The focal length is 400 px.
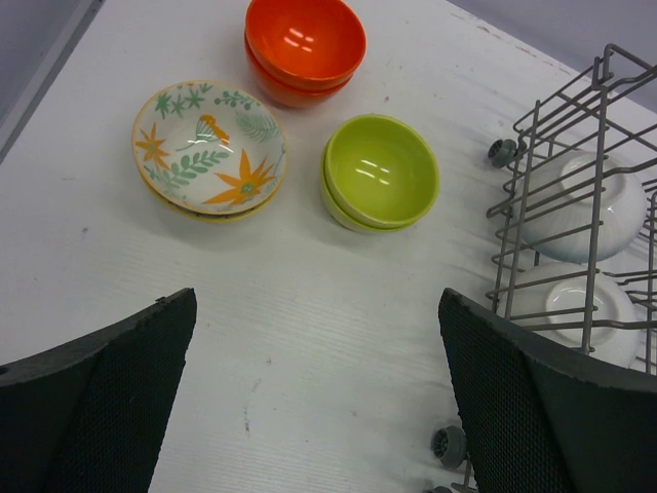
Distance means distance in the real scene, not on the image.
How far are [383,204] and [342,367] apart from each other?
0.16 m

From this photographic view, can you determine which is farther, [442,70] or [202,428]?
[442,70]

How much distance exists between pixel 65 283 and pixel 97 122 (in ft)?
0.49

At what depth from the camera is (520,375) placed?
0.282 feet

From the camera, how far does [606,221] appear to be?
36.5cm

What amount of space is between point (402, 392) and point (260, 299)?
161 mm

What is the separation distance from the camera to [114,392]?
0.300 feet

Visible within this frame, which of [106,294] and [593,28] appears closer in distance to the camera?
[106,294]

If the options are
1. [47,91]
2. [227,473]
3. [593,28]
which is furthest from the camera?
[593,28]

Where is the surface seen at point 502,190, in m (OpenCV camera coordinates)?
(0.205, -0.073, 0.489)

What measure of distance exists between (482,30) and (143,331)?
0.62 m

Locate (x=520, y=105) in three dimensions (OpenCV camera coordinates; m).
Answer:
(0.254, -0.197, 0.541)

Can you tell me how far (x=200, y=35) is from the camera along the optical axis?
0.42 meters

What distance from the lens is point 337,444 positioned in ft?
1.14

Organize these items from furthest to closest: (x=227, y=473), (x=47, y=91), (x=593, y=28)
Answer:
1. (x=593, y=28)
2. (x=47, y=91)
3. (x=227, y=473)

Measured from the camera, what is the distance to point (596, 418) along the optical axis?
63 mm

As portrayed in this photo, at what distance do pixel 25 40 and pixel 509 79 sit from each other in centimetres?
56.0

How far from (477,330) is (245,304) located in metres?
0.28

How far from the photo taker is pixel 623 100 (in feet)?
2.05

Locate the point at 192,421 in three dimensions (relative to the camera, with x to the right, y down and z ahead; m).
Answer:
(-0.115, 0.138, 0.320)

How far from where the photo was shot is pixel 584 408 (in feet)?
0.21

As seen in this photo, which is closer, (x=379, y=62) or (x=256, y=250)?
(x=256, y=250)

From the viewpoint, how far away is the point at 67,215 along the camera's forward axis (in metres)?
0.33
